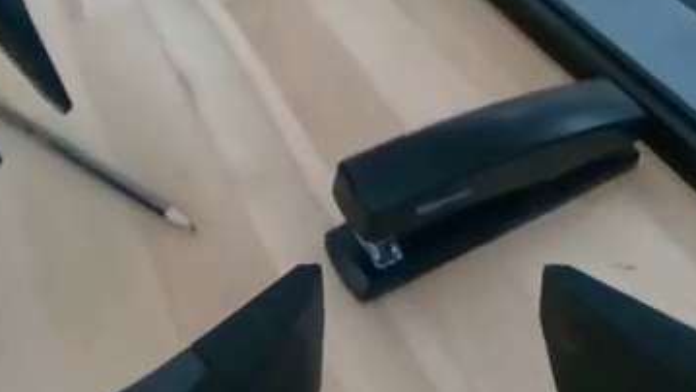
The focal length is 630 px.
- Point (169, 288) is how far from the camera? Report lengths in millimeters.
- Around 275 mm.
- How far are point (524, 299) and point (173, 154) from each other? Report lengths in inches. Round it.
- Around 7 in.
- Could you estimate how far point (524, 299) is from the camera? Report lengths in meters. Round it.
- Around 0.26 m.
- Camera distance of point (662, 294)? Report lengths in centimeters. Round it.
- Around 26 cm.
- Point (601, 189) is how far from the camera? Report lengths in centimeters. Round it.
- Around 29 cm.
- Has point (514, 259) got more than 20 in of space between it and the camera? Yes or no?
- No.
